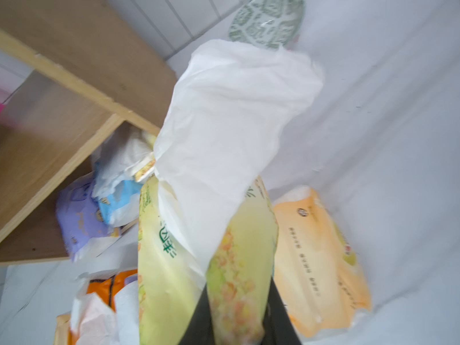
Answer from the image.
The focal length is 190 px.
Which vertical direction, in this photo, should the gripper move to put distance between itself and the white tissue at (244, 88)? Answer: down
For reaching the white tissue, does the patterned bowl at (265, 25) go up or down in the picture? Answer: down
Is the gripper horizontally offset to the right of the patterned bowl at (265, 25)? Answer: No
